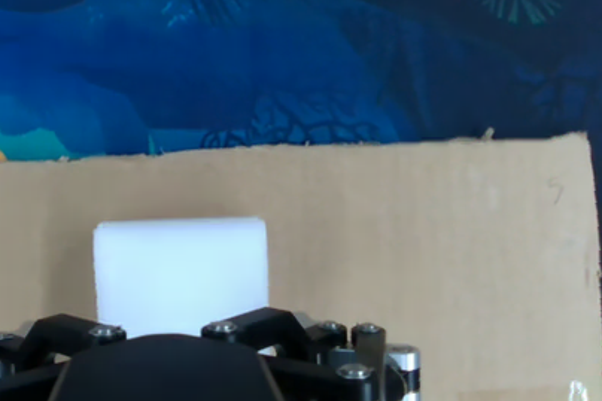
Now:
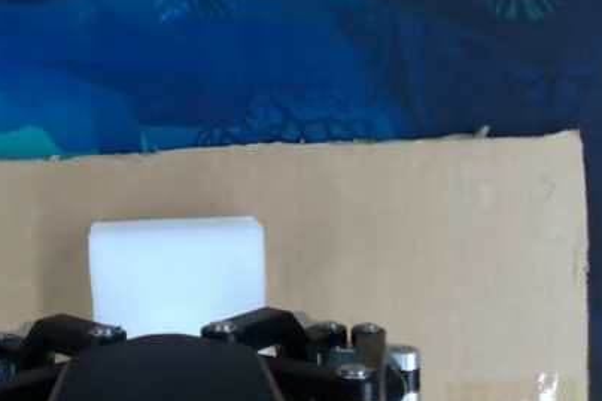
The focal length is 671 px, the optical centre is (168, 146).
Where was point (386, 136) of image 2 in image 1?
[391, 138]
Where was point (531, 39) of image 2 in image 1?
[533, 43]
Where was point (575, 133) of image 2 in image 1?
[583, 135]
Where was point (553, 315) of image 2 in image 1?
[566, 320]
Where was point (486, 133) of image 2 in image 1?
[491, 135]
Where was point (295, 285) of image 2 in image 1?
[300, 287]
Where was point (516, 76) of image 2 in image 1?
[520, 79]
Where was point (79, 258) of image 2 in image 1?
[86, 258]
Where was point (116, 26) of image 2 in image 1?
[125, 32]
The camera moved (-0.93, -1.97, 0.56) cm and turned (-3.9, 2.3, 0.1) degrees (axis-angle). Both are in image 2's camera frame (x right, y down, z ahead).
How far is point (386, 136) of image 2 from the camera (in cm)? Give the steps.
Same point in image 1: (391, 138)
Lens distortion: small
With the camera's turn undone = (391, 138) rotated by (3.9, -2.3, -0.1) degrees = (362, 92)
Disparity in y = 92 - 136 = -44 px
Pixels from centre = 92 - 146 = -54 px
Depth = (focal length * move down - pixels from centre * move ahead) / disparity = (671 * (-1.97) - (-54) * 0.56) / (-44) = (-1321.87 - (-30.24)) / (-44) = -1291.63 / (-44) = 29.4 cm
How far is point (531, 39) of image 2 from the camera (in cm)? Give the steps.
Same point in image 1: (533, 43)
Lens distortion: small
With the camera's turn undone = (533, 43) rotated by (3.9, -2.3, -0.1) degrees = (503, -2)
Disparity in y = -2 - 39 = -41 px
Pixels from centre = -2 - 146 = -148 px
Depth = (focal length * move down - pixels from centre * move ahead) / disparity = (671 * (-1.97) - (-148) * 0.56) / (-41) = (-1321.87 - (-82.88)) / (-41) = -1238.99 / (-41) = 30.2 cm
